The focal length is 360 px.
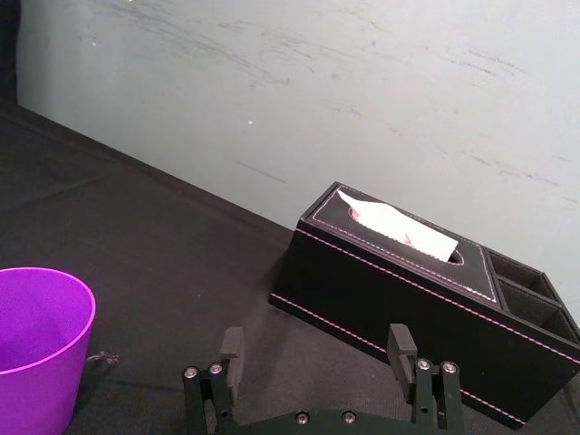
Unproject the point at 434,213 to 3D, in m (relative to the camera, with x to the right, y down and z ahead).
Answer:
(0.267, -0.019, 0.675)

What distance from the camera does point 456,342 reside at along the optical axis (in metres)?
0.290

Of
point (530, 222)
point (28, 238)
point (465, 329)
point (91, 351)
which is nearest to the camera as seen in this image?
point (91, 351)

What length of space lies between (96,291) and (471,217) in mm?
614

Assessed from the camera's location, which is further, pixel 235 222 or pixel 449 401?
pixel 235 222

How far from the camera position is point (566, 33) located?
0.520m

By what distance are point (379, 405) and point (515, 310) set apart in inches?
6.36

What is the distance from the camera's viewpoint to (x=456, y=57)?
57.4 centimetres

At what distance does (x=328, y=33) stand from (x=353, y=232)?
46.5 cm

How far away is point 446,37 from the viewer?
22.40 inches

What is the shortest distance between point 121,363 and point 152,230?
0.560 ft

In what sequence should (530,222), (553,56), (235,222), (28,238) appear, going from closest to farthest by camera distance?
(28,238)
(235,222)
(553,56)
(530,222)

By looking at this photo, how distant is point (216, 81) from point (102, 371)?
0.625 m

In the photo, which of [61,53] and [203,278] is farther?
[61,53]

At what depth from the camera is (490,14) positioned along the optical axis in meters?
0.540

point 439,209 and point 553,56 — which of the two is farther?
point 439,209

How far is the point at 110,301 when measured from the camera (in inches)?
11.23

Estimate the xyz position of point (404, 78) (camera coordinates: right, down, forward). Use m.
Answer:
(0.191, -0.249, 0.609)

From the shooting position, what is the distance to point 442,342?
0.295m

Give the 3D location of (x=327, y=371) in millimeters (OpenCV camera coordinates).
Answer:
(28, 123, 295)

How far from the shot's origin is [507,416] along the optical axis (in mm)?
298

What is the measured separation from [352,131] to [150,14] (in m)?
0.476

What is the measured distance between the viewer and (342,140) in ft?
2.243
